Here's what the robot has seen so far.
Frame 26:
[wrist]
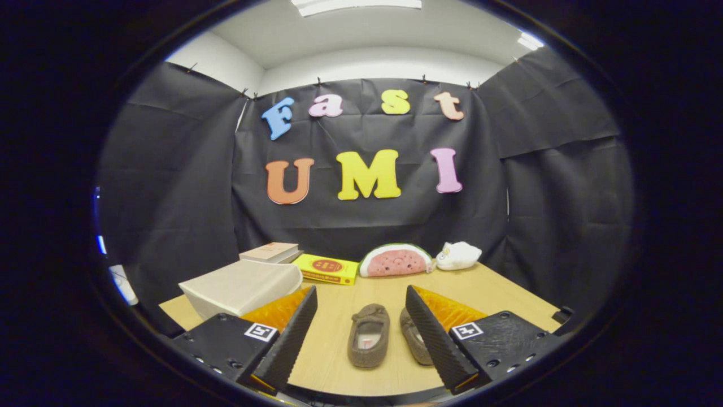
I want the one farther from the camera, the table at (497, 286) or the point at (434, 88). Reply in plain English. The point at (434, 88) is more distant.
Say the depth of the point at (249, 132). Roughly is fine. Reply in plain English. I'd say 105 cm.
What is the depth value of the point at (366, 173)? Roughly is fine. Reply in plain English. The camera is 104 cm from the point at (366, 173).
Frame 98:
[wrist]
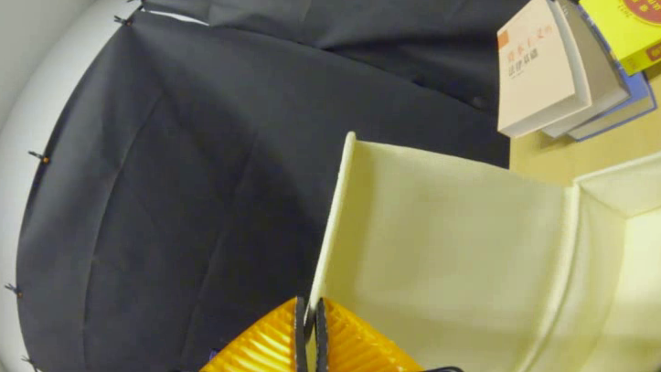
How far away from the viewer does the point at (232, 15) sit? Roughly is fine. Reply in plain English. Close to 84 cm.
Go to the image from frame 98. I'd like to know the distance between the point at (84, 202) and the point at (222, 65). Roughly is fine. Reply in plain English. About 74 cm apart.
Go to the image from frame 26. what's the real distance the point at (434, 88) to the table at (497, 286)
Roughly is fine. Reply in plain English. It comes to 150 cm.
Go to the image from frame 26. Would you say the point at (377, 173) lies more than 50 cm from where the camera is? Yes.
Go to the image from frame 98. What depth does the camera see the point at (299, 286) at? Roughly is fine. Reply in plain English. About 80 cm.
